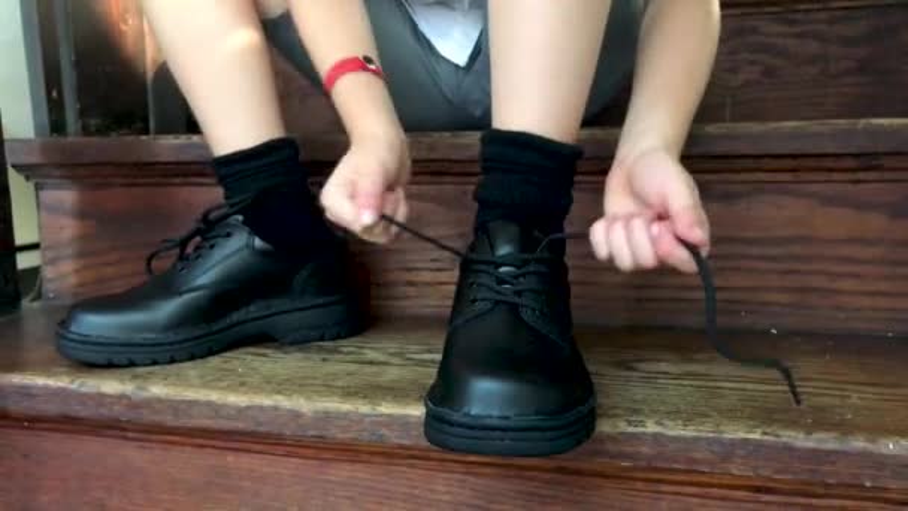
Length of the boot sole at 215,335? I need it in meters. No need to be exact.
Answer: About 0.3 m.
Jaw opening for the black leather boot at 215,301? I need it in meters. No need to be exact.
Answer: About 0.1 m.
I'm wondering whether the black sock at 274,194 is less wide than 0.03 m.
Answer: No.
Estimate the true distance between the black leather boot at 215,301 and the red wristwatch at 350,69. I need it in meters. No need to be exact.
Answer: About 0.2 m.
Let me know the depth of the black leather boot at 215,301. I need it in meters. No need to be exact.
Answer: About 1.3 m.
